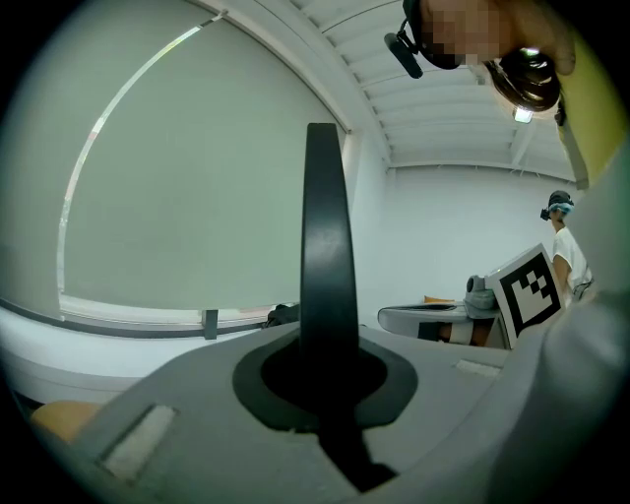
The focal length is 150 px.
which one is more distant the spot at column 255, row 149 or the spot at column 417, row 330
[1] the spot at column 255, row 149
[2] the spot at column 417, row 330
[1]
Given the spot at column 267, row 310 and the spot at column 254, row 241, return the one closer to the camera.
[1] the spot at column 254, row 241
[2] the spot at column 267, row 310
[1]
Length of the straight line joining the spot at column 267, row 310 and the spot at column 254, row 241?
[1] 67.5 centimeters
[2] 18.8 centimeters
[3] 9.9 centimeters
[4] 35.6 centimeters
[1]
